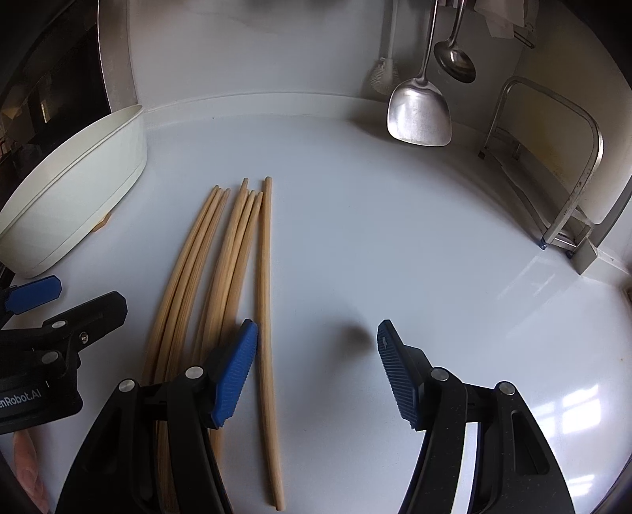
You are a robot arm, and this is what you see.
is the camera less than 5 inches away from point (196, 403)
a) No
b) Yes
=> b) Yes
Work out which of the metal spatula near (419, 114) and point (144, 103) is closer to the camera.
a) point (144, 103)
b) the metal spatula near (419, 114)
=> b) the metal spatula near (419, 114)
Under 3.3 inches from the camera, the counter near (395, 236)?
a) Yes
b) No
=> b) No
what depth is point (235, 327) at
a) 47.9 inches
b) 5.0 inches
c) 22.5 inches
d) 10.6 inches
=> b) 5.0 inches
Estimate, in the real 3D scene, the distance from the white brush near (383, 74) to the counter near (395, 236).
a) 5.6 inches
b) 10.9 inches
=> b) 10.9 inches
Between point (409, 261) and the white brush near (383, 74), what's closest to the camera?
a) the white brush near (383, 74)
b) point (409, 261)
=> b) point (409, 261)
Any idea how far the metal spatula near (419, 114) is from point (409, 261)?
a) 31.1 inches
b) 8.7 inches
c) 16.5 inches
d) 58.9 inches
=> b) 8.7 inches
